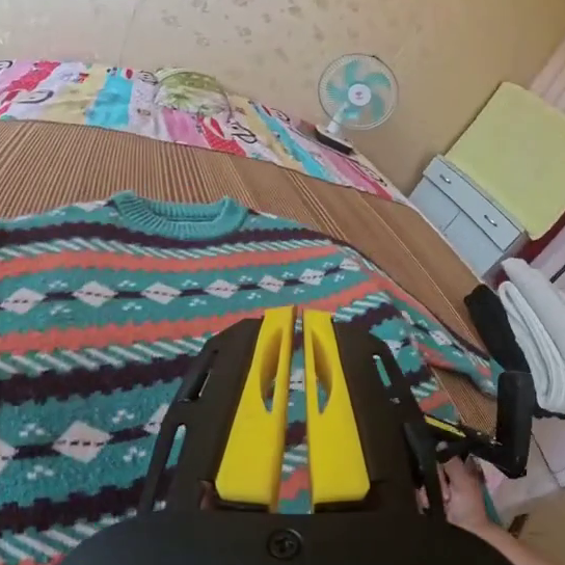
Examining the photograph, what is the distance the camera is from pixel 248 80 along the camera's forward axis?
58.82 inches

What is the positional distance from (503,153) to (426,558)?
2.856 metres

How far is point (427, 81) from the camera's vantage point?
1.753m

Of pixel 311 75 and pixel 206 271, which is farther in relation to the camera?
pixel 311 75

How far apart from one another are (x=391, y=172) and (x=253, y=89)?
1343 millimetres

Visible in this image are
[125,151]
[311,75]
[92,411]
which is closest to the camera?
[92,411]

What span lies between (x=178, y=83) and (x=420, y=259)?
4.247 feet

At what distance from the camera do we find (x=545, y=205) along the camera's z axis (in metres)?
1.689

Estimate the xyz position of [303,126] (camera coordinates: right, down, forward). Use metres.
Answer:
(0.119, -0.962, 1.676)

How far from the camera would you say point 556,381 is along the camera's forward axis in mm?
514

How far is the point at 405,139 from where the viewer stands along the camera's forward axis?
2.108 meters

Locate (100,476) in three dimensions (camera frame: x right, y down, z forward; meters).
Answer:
(-0.172, 0.171, 0.202)

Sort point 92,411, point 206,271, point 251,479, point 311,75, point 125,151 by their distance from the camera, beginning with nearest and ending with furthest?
point 251,479 → point 92,411 → point 206,271 → point 125,151 → point 311,75

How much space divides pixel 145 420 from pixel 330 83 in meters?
1.742

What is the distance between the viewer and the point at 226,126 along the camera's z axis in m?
1.113

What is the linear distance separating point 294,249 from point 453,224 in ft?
7.190

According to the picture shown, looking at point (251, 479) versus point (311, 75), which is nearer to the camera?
point (251, 479)

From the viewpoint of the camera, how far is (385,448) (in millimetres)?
65

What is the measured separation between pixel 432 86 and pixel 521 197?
1.115 metres

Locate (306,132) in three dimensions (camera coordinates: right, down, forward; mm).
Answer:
(132, -881, 1606)

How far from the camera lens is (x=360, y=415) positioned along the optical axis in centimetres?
7.5

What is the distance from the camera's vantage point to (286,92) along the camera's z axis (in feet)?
5.294

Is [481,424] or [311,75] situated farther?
[311,75]
